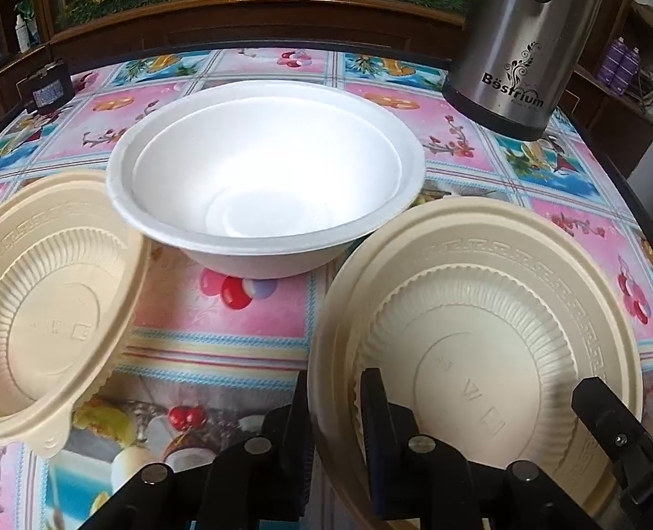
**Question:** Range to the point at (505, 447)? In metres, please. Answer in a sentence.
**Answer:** Along the camera's viewing axis, the point at (505, 447) is 0.125 m out.

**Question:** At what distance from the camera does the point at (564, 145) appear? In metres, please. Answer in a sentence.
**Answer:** Seen from the camera, the point at (564, 145) lies at a depth of 0.322 m.

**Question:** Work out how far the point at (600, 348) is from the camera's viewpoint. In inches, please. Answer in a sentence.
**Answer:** The point at (600, 348) lies at roughly 4.8 in from the camera.

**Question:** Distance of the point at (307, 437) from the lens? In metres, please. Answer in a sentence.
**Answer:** The point at (307, 437) sits 0.084 m from the camera.

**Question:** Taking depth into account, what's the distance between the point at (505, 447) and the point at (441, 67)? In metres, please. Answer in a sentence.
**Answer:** The point at (441, 67) lies at a distance from the point at (505, 447) of about 0.451 m.

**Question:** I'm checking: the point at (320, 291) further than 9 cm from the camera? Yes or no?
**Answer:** yes

